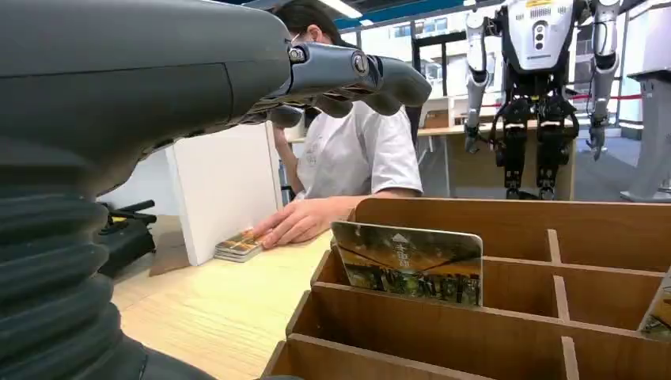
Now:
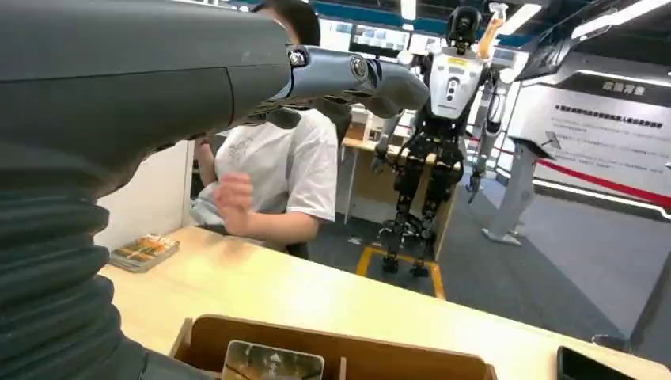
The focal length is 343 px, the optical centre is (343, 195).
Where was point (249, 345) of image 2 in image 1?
[357, 225]
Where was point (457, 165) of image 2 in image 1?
[568, 120]
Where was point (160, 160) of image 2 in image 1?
[245, 150]
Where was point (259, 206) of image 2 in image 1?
[355, 193]
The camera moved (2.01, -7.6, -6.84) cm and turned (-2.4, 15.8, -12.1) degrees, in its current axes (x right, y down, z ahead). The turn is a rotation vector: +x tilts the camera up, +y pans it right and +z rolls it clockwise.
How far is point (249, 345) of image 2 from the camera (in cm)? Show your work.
Same point in image 1: (357, 225)
Lens distortion: small
With the camera's turn undone = (357, 225) rotated by (2.4, -15.8, 12.1) degrees = (256, 203)
Parallax in y = 203 − 345 = -142 px
Pixels from centre = 203 − 195 = 8 px
Depth = (focal length × move down − pixels from centre × move ahead) / parallax = (343 × (-7.6) − 8 × (-6.84)) / (-142) = (-2606.8 − (-54.72)) / (-142) = -2552.08 / (-142) = 18.0 cm
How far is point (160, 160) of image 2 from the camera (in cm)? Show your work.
Same point in image 1: (245, 150)
Lens distortion: small
With the camera's turn undone = (245, 150) rotated by (2.4, -15.8, 12.1) degrees = (146, 96)
Parallax in y = 96 − 160 = -64 px
Pixels from centre = 96 − 195 = -99 px
Depth = (focal length × move down − pixels from centre × move ahead) / parallax = (343 × (-7.6) − (-99) × (-6.84)) / (-64) = (-2606.8 − 677.16) / (-64) = -3283.96 / (-64) = 51.3 cm
